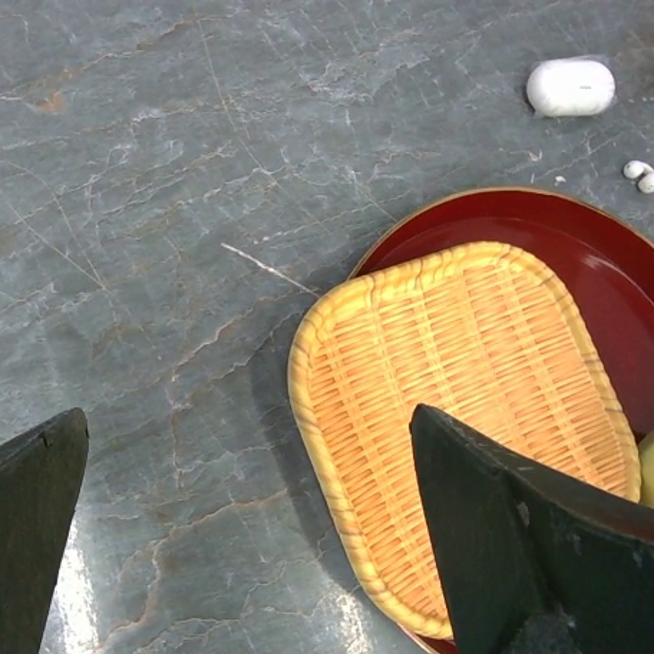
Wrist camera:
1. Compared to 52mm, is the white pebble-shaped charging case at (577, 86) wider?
Nope.
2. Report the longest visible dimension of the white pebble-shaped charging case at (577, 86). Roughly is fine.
~64mm.
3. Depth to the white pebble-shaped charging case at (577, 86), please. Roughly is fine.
~394mm.
